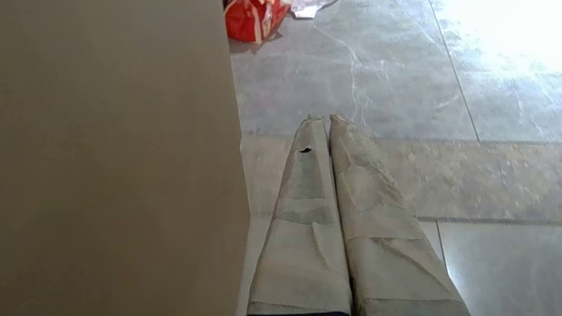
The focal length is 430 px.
- How far does the camera sit from the surface at (x=465, y=47)?
- I'd say 54.1 in.
- At which pixel can you see a brown door panel, and how far away, in inches?
- (x=47, y=140), 9.4 in
